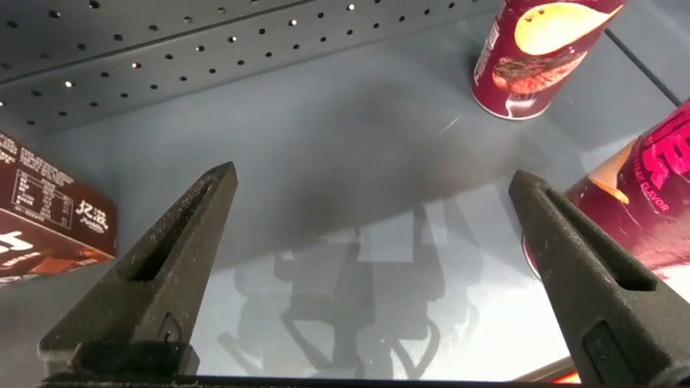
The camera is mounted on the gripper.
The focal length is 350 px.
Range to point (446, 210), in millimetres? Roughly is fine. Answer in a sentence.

The depth is 256 mm.

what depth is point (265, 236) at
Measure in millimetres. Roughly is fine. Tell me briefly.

249 mm or so.

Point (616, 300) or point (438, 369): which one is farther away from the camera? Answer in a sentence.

Point (438, 369) is deeper.

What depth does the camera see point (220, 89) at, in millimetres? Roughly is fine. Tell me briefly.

Maybe 307 mm.

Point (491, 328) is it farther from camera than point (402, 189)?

no

